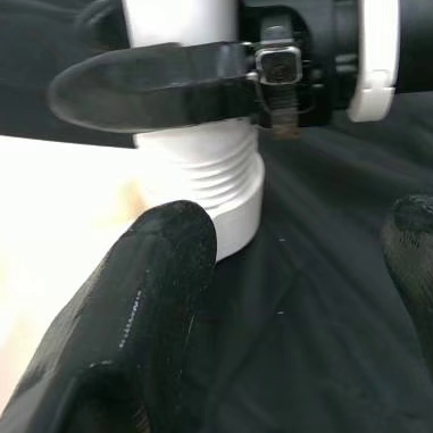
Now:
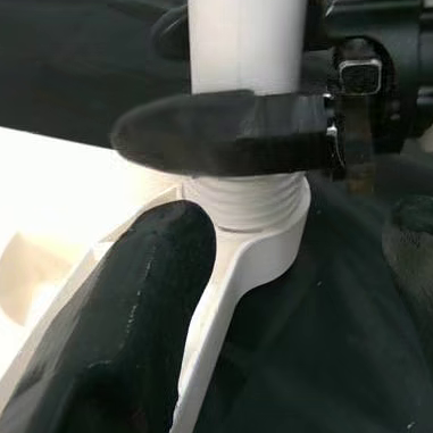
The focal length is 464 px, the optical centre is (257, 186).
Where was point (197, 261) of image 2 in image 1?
on the gripper
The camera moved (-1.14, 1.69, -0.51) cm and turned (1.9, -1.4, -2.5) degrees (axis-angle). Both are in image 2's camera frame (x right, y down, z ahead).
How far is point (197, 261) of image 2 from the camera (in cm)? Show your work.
In image 1: it moves with the camera, so can't triangulate
Depth: about 8.8 cm
